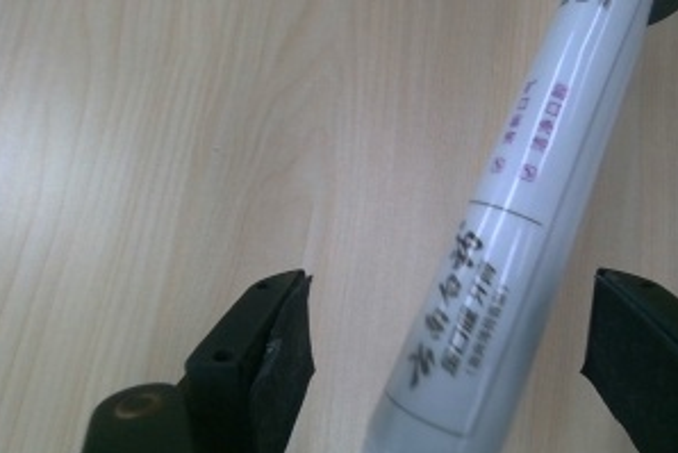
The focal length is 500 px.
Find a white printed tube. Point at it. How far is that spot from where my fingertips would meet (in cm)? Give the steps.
Where the fingertips would meet: at (445, 306), depth ≈ 11.4 cm
White printed tube: at (447, 404), depth ≈ 9.7 cm
Ahead = object depth − fingertip depth = 9.7 − 11.4 = -1.7 cm
Right of the fingertips ≈ -0.1 cm
Down from the fingertips ≈ 1.8 cm
Straight-line distance = √(ahead² + right² + down²) = √((-1.7)² + (-0.1)² + 1.8²) = 2.5 cm
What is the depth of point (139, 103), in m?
0.230
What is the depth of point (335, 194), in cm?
20.2
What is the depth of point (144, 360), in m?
0.204
